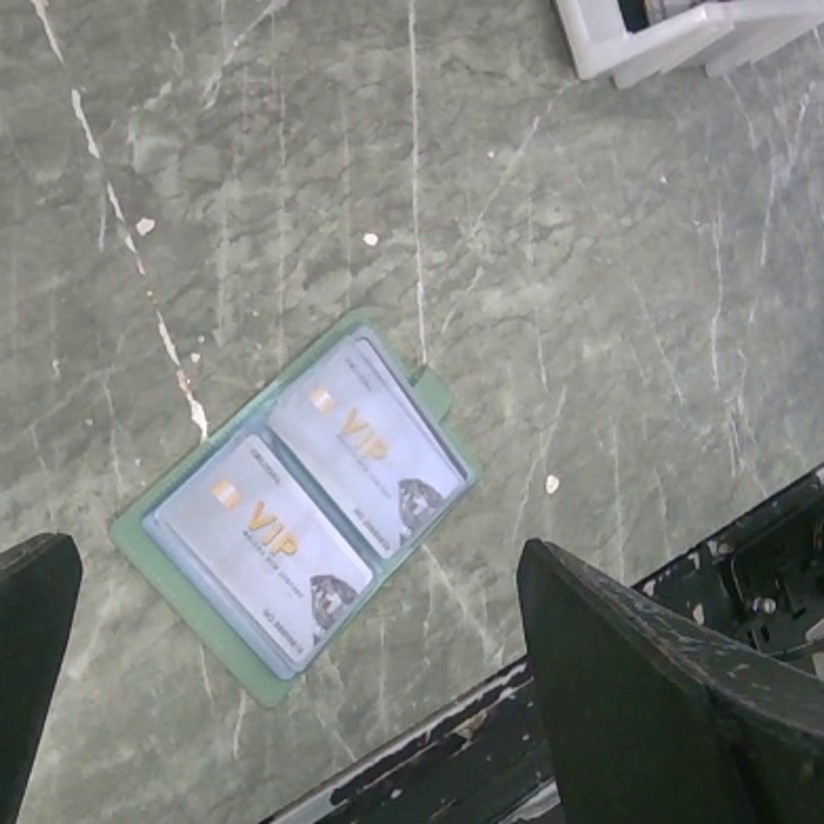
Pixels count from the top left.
(1) Estimate how far from the lens the pale grey credit card seen at (346,418) is.
[A] 0.372 m [B] 0.149 m [C] 0.095 m [D] 0.236 m
Solution: [A]
(2) distance left right from fingers to the pale grey credit card seen at (346,418) in m?
Solution: right by 0.005 m
